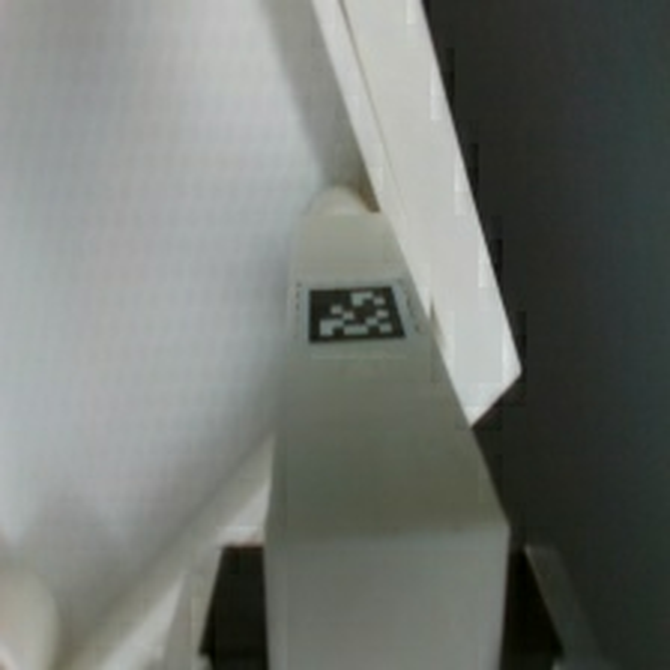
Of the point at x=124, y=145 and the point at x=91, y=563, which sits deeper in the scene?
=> the point at x=91, y=563
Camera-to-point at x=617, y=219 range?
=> roughly 188 mm
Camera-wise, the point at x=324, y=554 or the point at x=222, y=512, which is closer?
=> the point at x=324, y=554
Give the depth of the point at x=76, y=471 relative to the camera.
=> roughly 194 mm
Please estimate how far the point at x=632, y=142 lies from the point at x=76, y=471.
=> roughly 233 mm
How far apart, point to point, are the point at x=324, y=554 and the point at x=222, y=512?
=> roughly 121 mm
